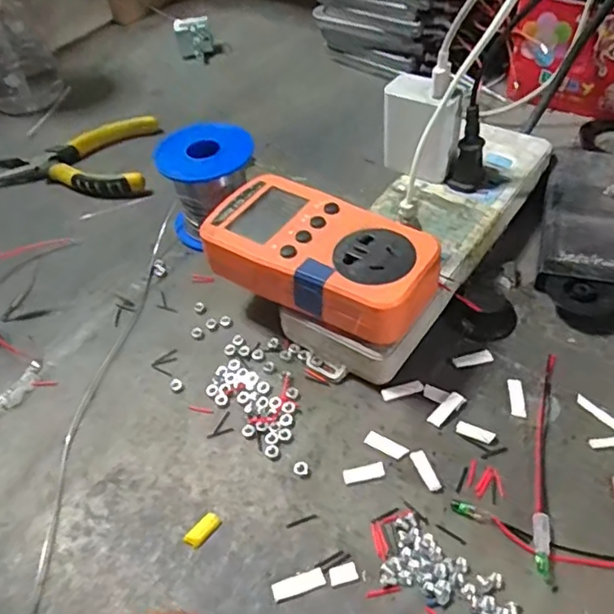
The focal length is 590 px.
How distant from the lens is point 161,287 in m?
0.405

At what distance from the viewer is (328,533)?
27.7cm

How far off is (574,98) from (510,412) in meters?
0.331

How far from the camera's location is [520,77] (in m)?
0.528

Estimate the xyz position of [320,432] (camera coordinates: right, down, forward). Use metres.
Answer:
(0.007, 0.067, 0.313)

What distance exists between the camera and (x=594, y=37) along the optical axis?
47.4cm

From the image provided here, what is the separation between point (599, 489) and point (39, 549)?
27.2 cm

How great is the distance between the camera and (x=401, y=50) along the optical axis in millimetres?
560

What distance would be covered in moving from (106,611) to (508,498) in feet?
0.635

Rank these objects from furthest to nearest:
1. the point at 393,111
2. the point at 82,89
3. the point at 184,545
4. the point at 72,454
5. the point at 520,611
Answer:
the point at 82,89
the point at 393,111
the point at 72,454
the point at 184,545
the point at 520,611

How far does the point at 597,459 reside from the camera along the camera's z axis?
290mm

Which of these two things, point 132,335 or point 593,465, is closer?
point 593,465

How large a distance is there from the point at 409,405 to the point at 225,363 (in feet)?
0.361

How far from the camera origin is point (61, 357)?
0.373 m

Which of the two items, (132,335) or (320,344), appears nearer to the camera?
(320,344)

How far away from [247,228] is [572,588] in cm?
23.8

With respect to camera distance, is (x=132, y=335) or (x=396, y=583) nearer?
(x=396, y=583)

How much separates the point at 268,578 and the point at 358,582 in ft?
0.132

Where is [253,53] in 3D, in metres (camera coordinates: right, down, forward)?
(-0.063, -0.295, 0.692)

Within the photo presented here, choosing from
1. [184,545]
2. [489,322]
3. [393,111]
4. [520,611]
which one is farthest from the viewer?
[393,111]

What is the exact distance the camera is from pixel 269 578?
264mm

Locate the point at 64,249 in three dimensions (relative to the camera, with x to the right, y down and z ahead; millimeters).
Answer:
(-181, -43, 441)

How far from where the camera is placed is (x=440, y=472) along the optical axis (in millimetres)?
291
